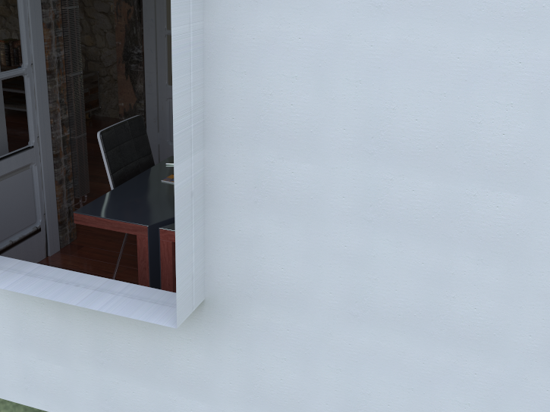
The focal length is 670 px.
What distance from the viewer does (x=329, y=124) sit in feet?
6.79

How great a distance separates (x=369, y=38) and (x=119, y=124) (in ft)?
7.02

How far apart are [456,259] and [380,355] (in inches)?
17.8

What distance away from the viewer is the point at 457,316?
2146 millimetres

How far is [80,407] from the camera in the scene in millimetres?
2891

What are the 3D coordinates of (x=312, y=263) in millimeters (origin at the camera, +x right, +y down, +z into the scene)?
(128, 193, 2265)

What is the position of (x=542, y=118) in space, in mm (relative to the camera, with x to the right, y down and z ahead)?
(752, -245, 1837)

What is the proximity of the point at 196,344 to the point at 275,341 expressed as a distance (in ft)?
1.06

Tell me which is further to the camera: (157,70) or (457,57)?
(157,70)

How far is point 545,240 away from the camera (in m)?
1.96

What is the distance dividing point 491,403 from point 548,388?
19 centimetres

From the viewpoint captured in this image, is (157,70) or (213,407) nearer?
(213,407)

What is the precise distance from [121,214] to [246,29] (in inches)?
57.1

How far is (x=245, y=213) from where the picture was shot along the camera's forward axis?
2.29 m

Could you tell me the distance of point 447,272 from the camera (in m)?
2.10

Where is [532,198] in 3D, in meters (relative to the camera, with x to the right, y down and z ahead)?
(0.75, -0.02, 1.93)

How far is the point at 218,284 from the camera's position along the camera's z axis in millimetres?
2429

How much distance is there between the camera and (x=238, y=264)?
2371 millimetres

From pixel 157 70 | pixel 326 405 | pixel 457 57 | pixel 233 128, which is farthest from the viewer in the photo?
pixel 157 70

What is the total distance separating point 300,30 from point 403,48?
316 millimetres

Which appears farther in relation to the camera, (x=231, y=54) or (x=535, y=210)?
(x=231, y=54)

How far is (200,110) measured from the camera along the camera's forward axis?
7.17 ft

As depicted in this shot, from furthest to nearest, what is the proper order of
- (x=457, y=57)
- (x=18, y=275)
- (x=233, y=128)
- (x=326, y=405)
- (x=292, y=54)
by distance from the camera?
(x=18, y=275), (x=326, y=405), (x=233, y=128), (x=292, y=54), (x=457, y=57)
